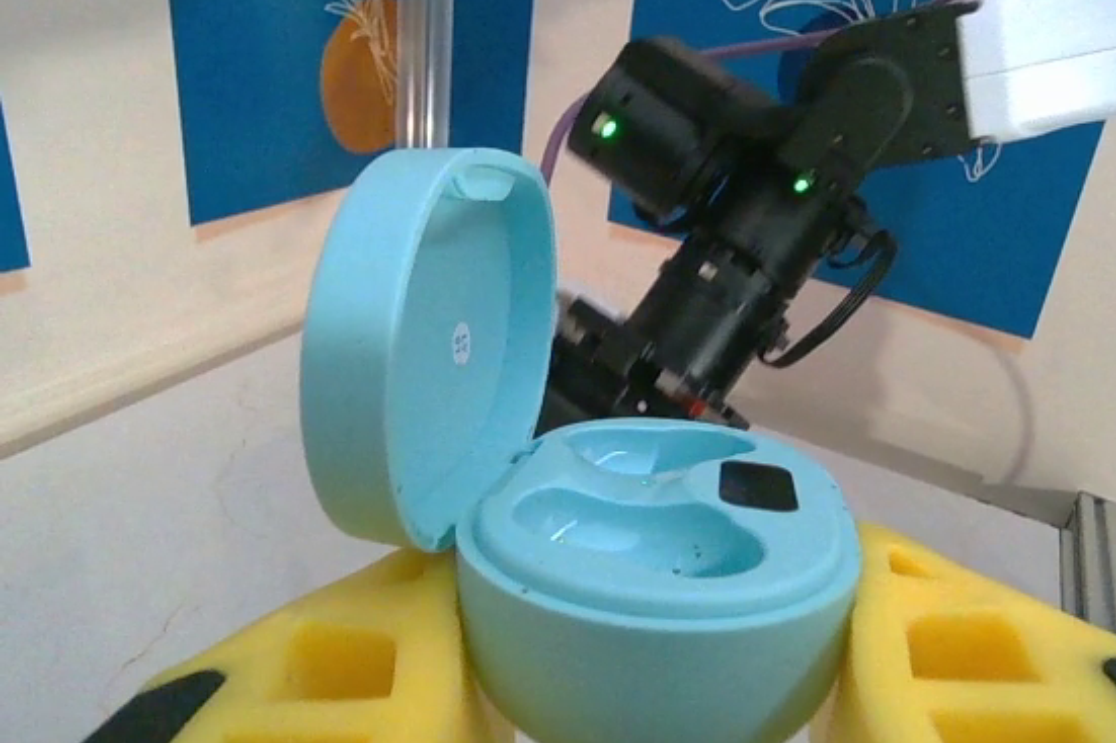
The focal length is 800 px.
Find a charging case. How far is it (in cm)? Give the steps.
Location: (582, 614)
Edge pixels: (327, 242), (795, 729)
Span in the image = sqrt((795 - 327)**2 + (729 - 242)**2) = 675 px
Real span ~ 5.6 cm
Distance = focal length * real span / span in the image = 800 * 5.6 / 675 = 6.6 cm
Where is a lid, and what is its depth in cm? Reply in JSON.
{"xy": [430, 310], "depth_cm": 8.2}
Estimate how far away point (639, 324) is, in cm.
34.5
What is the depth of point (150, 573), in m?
0.482
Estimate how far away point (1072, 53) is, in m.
0.295
